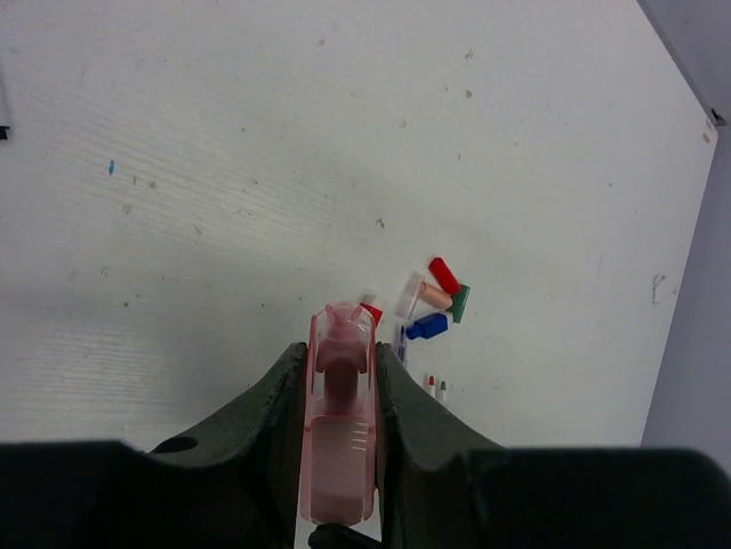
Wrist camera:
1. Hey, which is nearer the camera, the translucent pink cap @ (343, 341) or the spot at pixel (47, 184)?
the translucent pink cap @ (343, 341)
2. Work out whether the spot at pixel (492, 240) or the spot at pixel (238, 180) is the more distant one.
the spot at pixel (492, 240)
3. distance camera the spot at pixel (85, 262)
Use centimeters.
20 centimetres
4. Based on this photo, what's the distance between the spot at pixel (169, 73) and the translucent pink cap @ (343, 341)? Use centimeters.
16 centimetres
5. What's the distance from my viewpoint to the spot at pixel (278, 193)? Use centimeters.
25 centimetres
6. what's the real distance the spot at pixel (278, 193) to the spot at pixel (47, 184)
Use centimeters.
11 centimetres
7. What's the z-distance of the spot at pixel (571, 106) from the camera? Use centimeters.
42 centimetres
